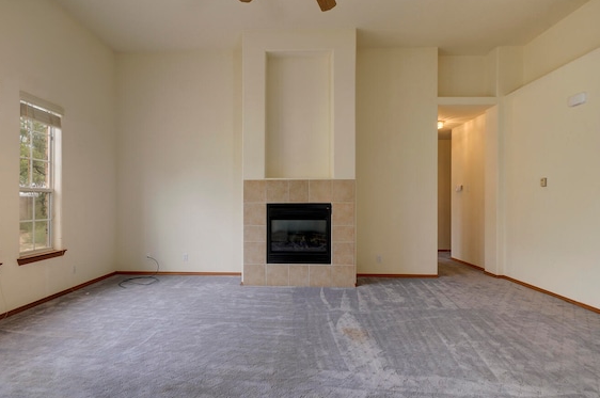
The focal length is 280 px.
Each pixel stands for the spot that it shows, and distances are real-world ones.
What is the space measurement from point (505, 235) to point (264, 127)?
3869 mm

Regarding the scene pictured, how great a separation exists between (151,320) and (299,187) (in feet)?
7.54

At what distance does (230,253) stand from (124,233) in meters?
1.68

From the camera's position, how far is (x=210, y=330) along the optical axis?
7.79ft

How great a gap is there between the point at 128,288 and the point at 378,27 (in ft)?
15.4

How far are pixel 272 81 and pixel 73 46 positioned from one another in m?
2.55

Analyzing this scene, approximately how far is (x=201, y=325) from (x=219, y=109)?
3114 mm

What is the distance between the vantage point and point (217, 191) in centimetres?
428

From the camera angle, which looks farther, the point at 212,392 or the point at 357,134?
the point at 357,134

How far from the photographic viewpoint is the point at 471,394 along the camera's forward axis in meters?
1.65

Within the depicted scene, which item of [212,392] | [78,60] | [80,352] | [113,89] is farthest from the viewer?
[113,89]

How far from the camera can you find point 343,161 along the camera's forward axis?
12.7 ft

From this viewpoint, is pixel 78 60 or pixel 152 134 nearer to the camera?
pixel 78 60

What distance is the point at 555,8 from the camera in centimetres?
354

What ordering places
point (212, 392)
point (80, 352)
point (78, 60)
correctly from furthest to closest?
point (78, 60) > point (80, 352) > point (212, 392)

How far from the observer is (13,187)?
8.65 ft

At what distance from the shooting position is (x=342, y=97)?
12.7 feet

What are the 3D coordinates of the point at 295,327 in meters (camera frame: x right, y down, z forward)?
(-0.05, 1.14, 2.49)

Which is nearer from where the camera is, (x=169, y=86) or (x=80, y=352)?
(x=80, y=352)

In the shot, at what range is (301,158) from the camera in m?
4.03

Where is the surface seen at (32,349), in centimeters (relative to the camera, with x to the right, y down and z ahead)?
(-198, 111, 195)

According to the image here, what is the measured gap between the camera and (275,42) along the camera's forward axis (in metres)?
3.82

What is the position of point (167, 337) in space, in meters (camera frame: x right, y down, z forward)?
(-1.08, 1.12, 2.20)
